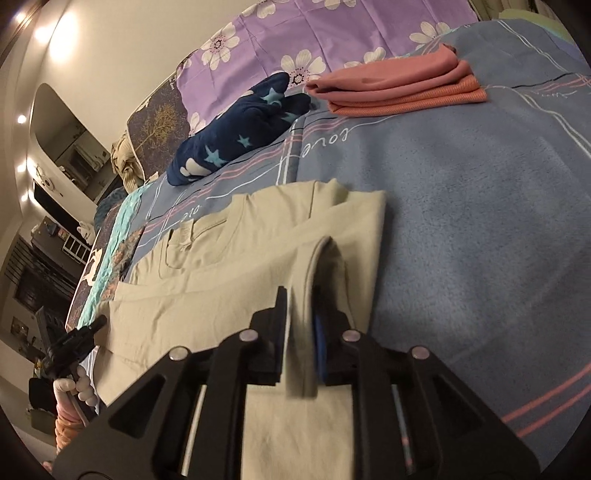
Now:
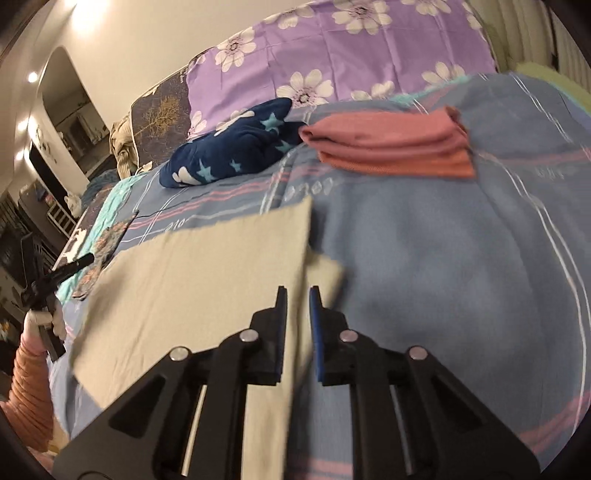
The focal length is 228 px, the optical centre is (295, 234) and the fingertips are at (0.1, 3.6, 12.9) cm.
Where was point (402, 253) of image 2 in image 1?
[441, 170]
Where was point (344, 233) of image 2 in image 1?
[374, 167]
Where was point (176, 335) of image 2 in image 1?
[194, 327]
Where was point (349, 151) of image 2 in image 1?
[360, 95]
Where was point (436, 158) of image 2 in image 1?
[446, 87]
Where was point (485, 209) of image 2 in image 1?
[509, 122]
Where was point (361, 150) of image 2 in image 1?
[371, 92]
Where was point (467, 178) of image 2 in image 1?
[481, 100]
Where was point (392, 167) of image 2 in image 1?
[405, 103]
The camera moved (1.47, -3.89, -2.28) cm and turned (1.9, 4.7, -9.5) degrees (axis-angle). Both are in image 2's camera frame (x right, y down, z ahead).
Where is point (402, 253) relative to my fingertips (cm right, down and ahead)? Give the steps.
Match in image 1: (441, 170)
Lens distortion: too large to triangulate
Depth ≈ 16.4 cm
Right of the camera ≈ 8.4 cm
Down from the camera ≈ 1.5 cm
From the fingertips = (right, down, depth) - fingertips = (8.4, 1.5, 16.4) - (0.1, 3.6, 12.9) = (8.3, -2.1, 3.5) cm
Between the fingers? no
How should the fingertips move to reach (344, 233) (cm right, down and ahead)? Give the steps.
Match in image 1: (374, 167)
Lens distortion: too large to triangulate
Depth ≈ 20.5 cm
Right of the camera = (x - centre x) * depth / focal length = (344 - 295) * 20.5 / 228 = 4.4 cm
Down from the camera = (y - centre y) * depth / focal length = (233 - 234) * 20.5 / 228 = -0.1 cm
From the fingertips = (right, down, depth) - fingertips = (4.4, -0.1, 20.5) - (0.1, 3.6, 12.9) = (4.3, -3.7, 7.6) cm
Between the fingers? no
